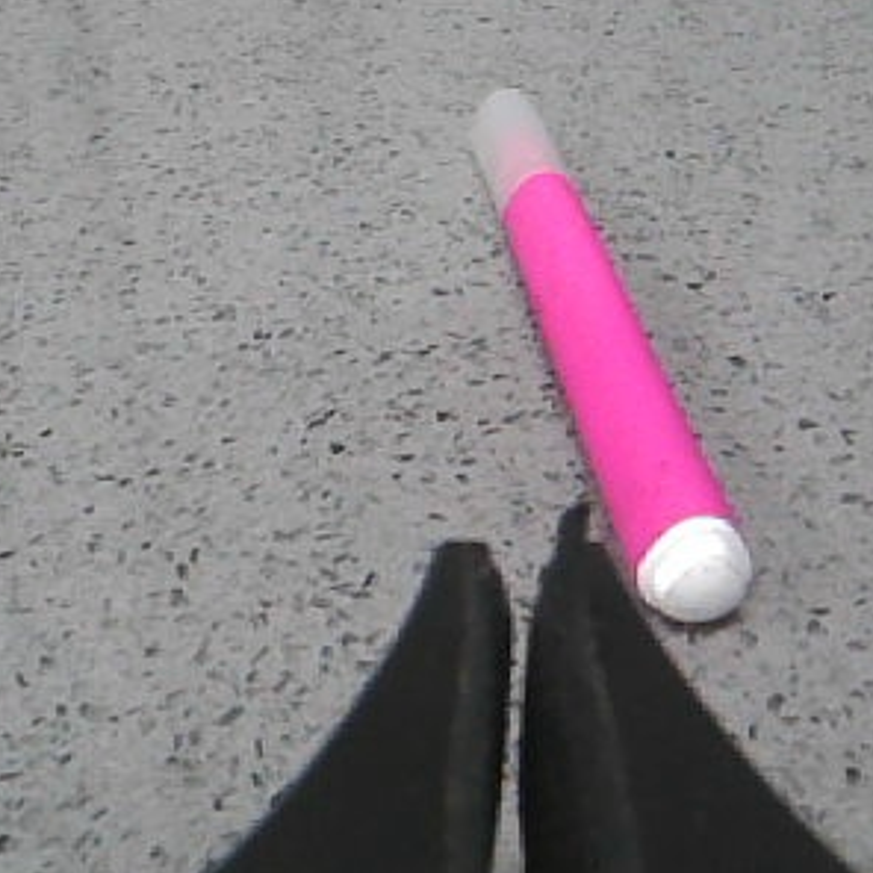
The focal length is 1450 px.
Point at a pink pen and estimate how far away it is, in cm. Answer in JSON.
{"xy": [668, 499], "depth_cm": 18.8}
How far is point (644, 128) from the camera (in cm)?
30.5
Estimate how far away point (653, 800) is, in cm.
7.7
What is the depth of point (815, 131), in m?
0.302
